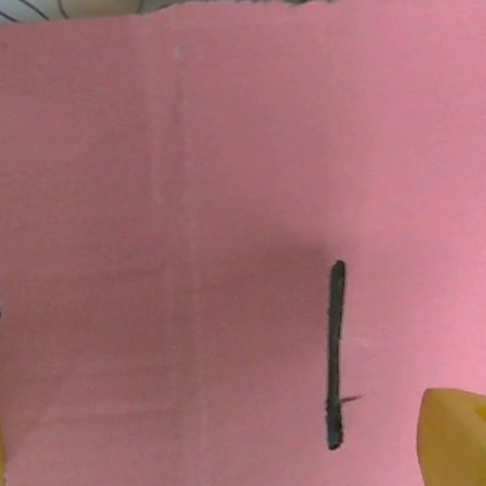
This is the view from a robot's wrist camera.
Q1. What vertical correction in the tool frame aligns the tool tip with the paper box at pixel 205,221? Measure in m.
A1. up 0.027 meters

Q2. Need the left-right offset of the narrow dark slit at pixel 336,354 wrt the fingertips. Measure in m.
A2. right 0.026 meters

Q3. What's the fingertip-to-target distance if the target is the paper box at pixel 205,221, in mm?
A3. 32 millimeters

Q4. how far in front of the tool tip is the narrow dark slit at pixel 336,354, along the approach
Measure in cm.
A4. 2.3 centimeters

